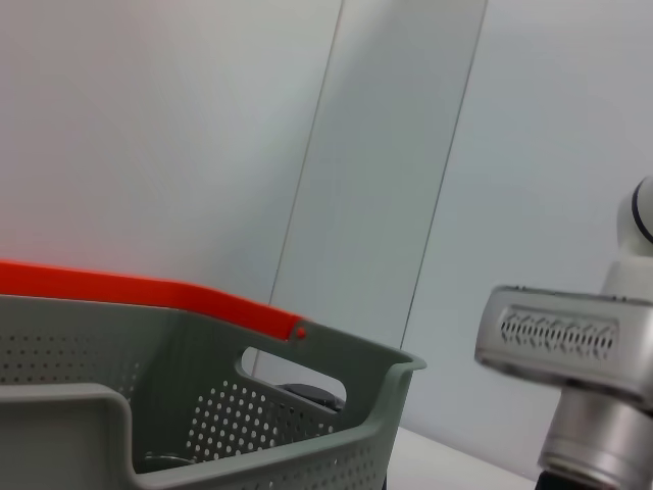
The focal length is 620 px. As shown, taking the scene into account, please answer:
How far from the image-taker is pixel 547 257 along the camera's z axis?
0.906 m

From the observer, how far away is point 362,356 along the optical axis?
46.9cm

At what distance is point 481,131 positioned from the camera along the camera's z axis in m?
0.963

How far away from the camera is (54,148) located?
0.457 meters

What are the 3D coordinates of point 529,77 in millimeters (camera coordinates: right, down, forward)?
(310, -256, 930)

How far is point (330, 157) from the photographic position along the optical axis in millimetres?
732

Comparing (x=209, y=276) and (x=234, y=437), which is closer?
(x=234, y=437)

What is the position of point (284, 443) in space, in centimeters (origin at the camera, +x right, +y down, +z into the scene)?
(-2.9, 15.6, 50.0)

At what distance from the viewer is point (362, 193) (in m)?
0.808

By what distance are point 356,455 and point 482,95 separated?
28.94 inches

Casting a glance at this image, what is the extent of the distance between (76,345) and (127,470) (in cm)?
29.2

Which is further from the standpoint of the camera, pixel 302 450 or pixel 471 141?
pixel 471 141

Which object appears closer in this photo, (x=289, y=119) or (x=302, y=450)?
(x=302, y=450)

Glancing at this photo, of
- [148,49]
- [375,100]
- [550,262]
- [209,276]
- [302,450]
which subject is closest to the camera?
[302,450]

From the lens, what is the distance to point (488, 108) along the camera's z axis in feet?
3.146

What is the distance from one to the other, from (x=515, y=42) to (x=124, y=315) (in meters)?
0.725

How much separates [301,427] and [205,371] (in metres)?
0.102

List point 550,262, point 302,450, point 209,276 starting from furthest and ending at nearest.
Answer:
point 550,262 > point 209,276 > point 302,450

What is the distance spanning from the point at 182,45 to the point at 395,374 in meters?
0.330

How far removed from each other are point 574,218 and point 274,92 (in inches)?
19.56

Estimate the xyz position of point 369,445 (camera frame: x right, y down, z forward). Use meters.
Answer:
(0.030, 0.118, 0.376)

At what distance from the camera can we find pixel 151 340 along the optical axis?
20.97 inches

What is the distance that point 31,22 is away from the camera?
0.422 meters
